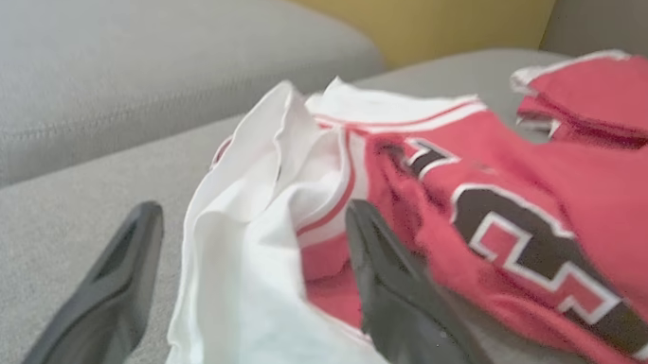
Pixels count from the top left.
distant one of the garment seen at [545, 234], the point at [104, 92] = point at [104, 92]
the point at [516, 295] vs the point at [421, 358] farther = point at [516, 295]
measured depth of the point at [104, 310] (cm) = 7.0
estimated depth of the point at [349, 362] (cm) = 13.5
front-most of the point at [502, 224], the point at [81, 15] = point at [502, 224]
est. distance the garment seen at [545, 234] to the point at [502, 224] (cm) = 1.4
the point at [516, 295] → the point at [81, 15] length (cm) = 61.0
